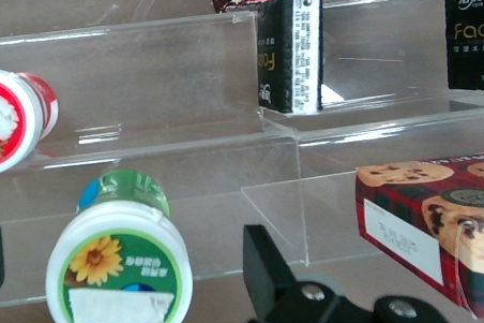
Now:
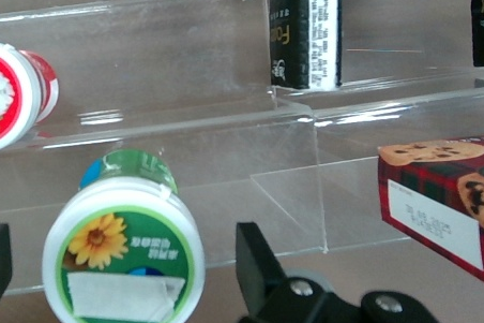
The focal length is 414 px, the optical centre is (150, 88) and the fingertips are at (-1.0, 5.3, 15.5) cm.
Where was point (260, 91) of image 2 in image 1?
[249, 111]
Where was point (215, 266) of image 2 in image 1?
[205, 278]
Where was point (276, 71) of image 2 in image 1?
[263, 94]
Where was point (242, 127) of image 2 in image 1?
[230, 148]
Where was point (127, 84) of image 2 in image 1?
[123, 104]
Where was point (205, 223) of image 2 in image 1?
[195, 238]
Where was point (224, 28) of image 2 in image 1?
[215, 52]
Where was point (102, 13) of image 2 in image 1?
[99, 37]
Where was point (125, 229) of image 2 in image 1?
[121, 250]
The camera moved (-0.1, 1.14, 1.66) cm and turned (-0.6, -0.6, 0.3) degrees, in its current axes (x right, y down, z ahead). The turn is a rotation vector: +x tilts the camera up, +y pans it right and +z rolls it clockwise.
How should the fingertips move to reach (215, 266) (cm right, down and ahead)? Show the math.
Same point in image 1: (205, 278)
Lens distortion: small
With the camera's turn undone = (205, 278) rotated by (0.6, 0.6, -0.3) degrees = (210, 273)
Disparity in y = 273 − 266 = 7 px, too small to triangulate
Estimated depth ≈ 22.7 cm
Right of the camera = (x − centre x) × depth ÷ focal length = (215 − 150) × 22.7 ÷ 414 = 3.6 cm
Down from the camera = (y − centre y) × depth ÷ focal length = (266 − 88) × 22.7 ÷ 414 = 9.8 cm
From the fingertips = (right, down, depth) − fingertips = (3.6, 9.8, 22.7) − (-1.0, 5.3, 15.5) = (4.6, 4.5, 7.2) cm
Would closing now pinch that exact spot? no
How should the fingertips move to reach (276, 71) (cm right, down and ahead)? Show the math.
Same point in image 1: (263, 94)
Lens distortion: small
With the camera's turn undone = (263, 94) rotated by (0.6, 0.6, -0.3) degrees = (268, 89)
Disparity in y = 89 − 71 = 18 px
Pixels from centre = 89 − 88 = 1 px
Depth = (focal length × move down − pixels from centre × move ahead) ÷ disparity = (414 × 1.14 − 1 × 1.66) ÷ 18 = (471.96 − 1.66) ÷ 18 = 470.3 ÷ 18 = 26.1 cm
Right of the camera = (x − centre x) × depth ÷ focal length = (276 − 150) × 26.1 ÷ 414 = 7.9 cm
Down from the camera = (y − centre y) × depth ÷ focal length = (71 − 88) × 26.1 ÷ 414 = -1.1 cm
From the fingertips = (right, down, depth) − fingertips = (7.9, -1.1, 26.1) − (-1.0, 5.3, 15.5) = (8.9, -6.4, 10.6) cm
Would closing now pinch that exact spot? no
